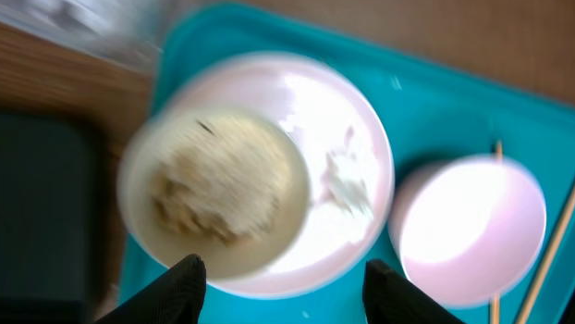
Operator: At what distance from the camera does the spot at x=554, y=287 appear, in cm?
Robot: It's about 30.3 centimetres away.
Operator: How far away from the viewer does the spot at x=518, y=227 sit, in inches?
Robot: The camera is 9.6 inches from the spot at x=518, y=227.
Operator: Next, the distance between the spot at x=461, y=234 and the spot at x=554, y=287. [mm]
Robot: 127 millimetres
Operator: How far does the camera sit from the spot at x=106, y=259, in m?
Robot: Maybe 0.243 metres.
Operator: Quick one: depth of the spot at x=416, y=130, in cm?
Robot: About 25.4 centimetres.
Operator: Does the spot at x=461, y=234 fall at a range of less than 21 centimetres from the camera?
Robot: Nope.
